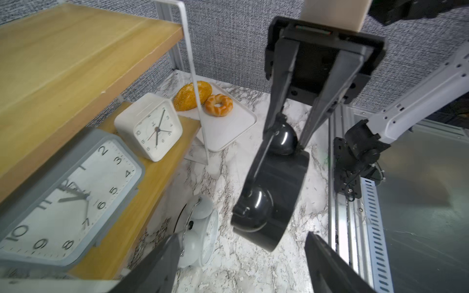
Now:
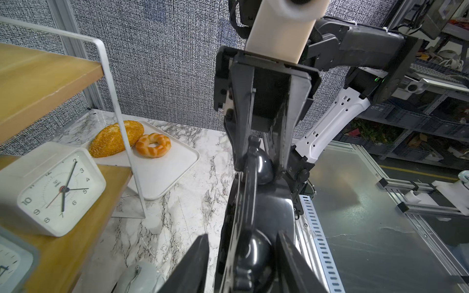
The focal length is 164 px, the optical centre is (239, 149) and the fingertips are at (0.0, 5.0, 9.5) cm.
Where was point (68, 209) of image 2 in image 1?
[159, 144]
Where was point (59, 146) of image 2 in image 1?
[154, 96]
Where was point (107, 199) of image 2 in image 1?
[183, 143]
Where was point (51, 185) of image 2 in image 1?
[150, 124]
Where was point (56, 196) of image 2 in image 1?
[153, 133]
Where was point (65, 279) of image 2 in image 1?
[157, 190]
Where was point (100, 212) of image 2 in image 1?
[178, 151]
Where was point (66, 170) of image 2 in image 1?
[158, 115]
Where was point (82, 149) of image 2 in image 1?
[168, 100]
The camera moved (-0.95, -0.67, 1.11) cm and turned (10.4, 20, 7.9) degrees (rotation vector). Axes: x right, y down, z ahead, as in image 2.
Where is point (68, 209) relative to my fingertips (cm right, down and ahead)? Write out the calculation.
Same point in image 1: (159, 144)
Lens distortion: small, but non-square pixels can throw off triangulation
Estimated depth ≈ 20.8 cm
Right of the camera ≈ -21.9 cm
Down from the camera ≈ 7.1 cm
From the fingertips = (right, down, depth) - fingertips = (-21.9, 7.1, 20.8) - (0.0, 5.0, 9.5) = (-21.9, 2.1, 11.3) cm
Would closing now pinch that exact spot? no
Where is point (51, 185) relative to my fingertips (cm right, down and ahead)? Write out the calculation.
Same point in image 1: (150, 124)
Lens distortion: small, but non-square pixels can throw off triangulation
Estimated depth ≈ 19.0 cm
Right of the camera ≈ -21.9 cm
Down from the camera ≈ 3.9 cm
From the fingertips = (right, down, depth) - fingertips = (-21.9, 3.9, 19.0) - (0.0, 5.0, 9.5) = (-21.9, -1.1, 9.5) cm
Would closing now pinch that exact spot? no
